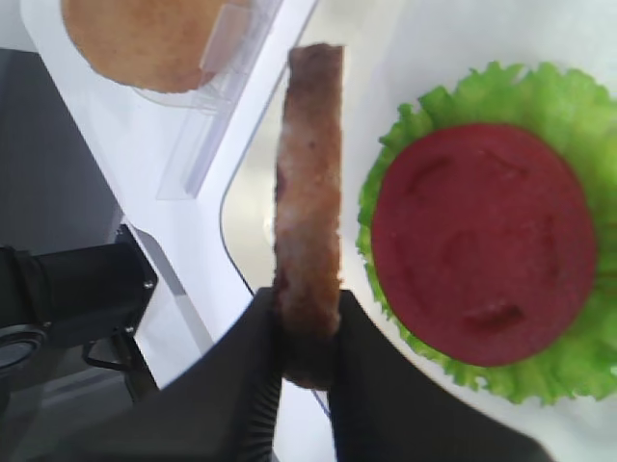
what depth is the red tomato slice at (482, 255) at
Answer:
16.2 cm
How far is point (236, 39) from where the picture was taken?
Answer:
27.2 cm
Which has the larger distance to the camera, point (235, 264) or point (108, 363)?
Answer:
point (108, 363)
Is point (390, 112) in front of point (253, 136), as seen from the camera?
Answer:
yes
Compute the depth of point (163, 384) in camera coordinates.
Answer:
49.2 cm
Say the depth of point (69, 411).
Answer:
211.0 cm
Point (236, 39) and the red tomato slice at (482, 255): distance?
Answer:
18.9 cm
